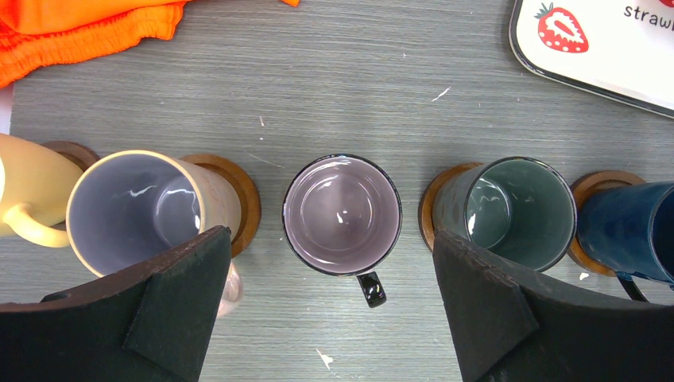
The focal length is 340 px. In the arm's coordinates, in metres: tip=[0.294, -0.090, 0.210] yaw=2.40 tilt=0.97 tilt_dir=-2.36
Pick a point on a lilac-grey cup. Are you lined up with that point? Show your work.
Lilac-grey cup: pixel (342, 212)
Going straight down, the gripper lands at: (320, 229)
Gap right in the image ~ 0.022 m
Gap up in the image ~ 0.016 m
Image right, in the arm's axes = (cos(yaw), sin(yaw)) = (cos(2.40), sin(2.40)) = (-0.737, 0.675)
Image up, in the arm's axes = (-sin(yaw), cos(yaw)) = (-0.675, -0.737)
Move = gap right * image right + gap up * image up = 0.022 * (-0.737, 0.675) + 0.016 * (-0.675, -0.737) = (-0.027, 0.003) m
Target = tip + move = (0.294, -0.090) + (-0.027, 0.003) = (0.267, -0.087) m
Distance to move = sqrt((-0.027)**2 + 0.003**2) = 0.027 m
Lined up (within 0.02 m)? 0.027 >= 0.02, so no
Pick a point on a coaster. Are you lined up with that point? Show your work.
Coaster: pixel (239, 183)
Going straight down, the gripper lands at: (320, 229)
Gap right in the image ~ -0.077 m
Gap up in the image ~ 0.043 m
Image right, in the arm's axes = (cos(yaw), sin(yaw)) = (cos(2.40), sin(2.40)) = (-0.737, 0.675)
Image up, in the arm's axes = (-sin(yaw), cos(yaw)) = (-0.675, -0.737)
Move = gap right * image right + gap up * image up = -0.077 * (-0.737, 0.675) + 0.043 * (-0.675, -0.737) = (0.028, -0.084) m
Target = tip + move = (0.294, -0.090) + (0.028, -0.084) = (0.322, -0.174) m
Distance to move = sqrt(0.028**2 + (-0.084)**2) = 0.089 m
Lined up (within 0.02 m)? 0.089 >= 0.02, so no
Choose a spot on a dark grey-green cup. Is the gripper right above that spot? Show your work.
Dark grey-green cup: pixel (504, 204)
Going straight down, the gripper lands at: (320, 229)
Gap right in the image ~ 0.186 m
Gap up in the image ~ 0.024 m
Image right, in the arm's axes = (cos(yaw), sin(yaw)) = (cos(2.40), sin(2.40)) = (-0.737, 0.675)
Image up, in the arm's axes = (-sin(yaw), cos(yaw)) = (-0.675, -0.737)
Move = gap right * image right + gap up * image up = 0.186 * (-0.737, 0.675) + 0.024 * (-0.675, -0.737) = (-0.153, 0.108) m
Target = tip + move = (0.294, -0.090) + (-0.153, 0.108) = (0.141, 0.018) m
Distance to move = sqrt((-0.153)**2 + 0.108**2) = 0.187 m
Lined up (within 0.02 m)? 0.187 >= 0.02, so no
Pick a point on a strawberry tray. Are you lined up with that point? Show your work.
Strawberry tray: pixel (595, 44)
Going straight down, the gripper lands at: (320, 229)
Gap right in the image ~ 0.294 m
Gap up in the image ~ 0.196 m
Image right, in the arm's axes = (cos(yaw), sin(yaw)) = (cos(2.40), sin(2.40)) = (-0.737, 0.675)
Image up, in the arm's axes = (-sin(yaw), cos(yaw)) = (-0.675, -0.737)
Move = gap right * image right + gap up * image up = 0.294 * (-0.737, 0.675) + 0.196 * (-0.675, -0.737) = (-0.349, 0.054) m
Target = tip + move = (0.294, -0.090) + (-0.349, 0.054) = (-0.055, -0.036) m
Distance to move = sqrt((-0.349)**2 + 0.054**2) = 0.353 m
Lined up (within 0.02 m)? 0.353 >= 0.02, so no
